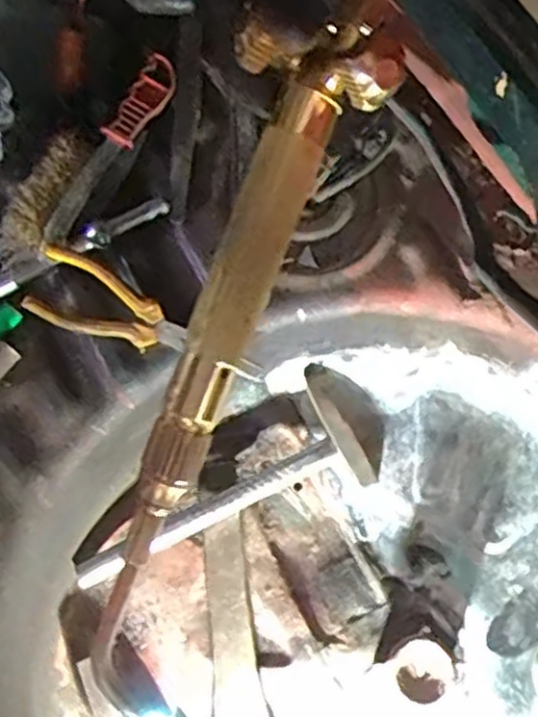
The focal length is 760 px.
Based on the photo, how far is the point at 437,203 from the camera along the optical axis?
0.66 metres

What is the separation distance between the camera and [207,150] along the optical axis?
0.68 meters

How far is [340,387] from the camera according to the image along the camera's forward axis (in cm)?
74.5

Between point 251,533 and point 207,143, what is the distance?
0.36 m

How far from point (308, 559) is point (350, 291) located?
0.840 ft

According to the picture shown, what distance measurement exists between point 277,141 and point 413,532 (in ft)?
1.56

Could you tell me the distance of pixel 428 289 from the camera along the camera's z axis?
0.63 m

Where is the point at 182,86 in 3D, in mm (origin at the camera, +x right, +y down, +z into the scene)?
(-77, -244, 684)

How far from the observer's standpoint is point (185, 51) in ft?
2.25

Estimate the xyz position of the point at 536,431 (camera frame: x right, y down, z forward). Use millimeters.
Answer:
(255, 69, 708)

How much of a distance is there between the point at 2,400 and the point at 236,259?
0.37 metres

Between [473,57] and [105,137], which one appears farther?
[105,137]

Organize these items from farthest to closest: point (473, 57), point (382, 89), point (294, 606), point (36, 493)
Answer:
point (294, 606) → point (36, 493) → point (473, 57) → point (382, 89)

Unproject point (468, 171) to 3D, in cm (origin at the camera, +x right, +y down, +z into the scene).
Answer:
(17.7, -16.6, 66.7)

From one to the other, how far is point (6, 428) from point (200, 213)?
0.798ft

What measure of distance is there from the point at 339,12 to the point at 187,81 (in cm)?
40.9

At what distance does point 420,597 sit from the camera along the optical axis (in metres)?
0.67

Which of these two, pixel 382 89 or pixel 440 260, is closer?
pixel 382 89

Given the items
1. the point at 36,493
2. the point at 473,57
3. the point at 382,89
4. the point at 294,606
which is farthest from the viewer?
the point at 294,606

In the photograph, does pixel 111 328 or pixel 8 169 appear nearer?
pixel 111 328

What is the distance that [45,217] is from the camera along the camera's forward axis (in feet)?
2.08

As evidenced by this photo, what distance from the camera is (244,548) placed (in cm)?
71.3

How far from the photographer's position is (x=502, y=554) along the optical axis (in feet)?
2.26
